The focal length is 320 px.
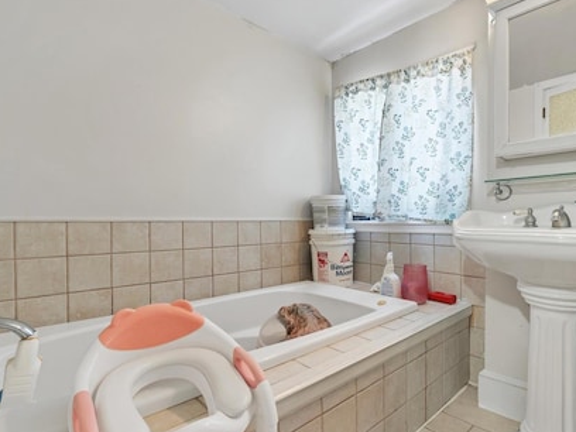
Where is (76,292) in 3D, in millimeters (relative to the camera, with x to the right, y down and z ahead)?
(-790, 303, 1374)

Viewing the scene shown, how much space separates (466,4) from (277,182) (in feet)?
4.39

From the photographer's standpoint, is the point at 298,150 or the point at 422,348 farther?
the point at 298,150

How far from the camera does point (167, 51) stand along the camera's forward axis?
5.16 feet

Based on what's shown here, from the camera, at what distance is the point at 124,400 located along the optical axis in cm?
57

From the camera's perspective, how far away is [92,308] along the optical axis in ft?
4.60

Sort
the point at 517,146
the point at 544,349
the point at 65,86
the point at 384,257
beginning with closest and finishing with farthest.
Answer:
the point at 544,349 → the point at 517,146 → the point at 65,86 → the point at 384,257

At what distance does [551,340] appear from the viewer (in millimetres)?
901

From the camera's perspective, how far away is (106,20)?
145cm

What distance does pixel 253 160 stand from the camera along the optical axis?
184 centimetres

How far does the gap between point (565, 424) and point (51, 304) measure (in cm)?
183

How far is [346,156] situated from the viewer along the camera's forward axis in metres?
2.02

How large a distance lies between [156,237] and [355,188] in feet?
3.75

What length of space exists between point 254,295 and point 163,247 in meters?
0.50

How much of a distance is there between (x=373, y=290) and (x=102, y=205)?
4.30ft

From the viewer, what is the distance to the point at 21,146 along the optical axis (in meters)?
1.31

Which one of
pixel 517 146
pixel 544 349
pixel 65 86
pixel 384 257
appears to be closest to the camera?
pixel 544 349

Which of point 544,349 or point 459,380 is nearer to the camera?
point 544,349

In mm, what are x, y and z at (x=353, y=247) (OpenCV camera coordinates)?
(452, 210, 2013)

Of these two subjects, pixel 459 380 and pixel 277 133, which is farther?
pixel 277 133

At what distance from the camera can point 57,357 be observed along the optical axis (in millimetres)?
1203

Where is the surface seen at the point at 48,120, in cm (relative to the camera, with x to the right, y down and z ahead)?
(-86, -35, 135)

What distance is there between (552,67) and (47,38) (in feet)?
6.25
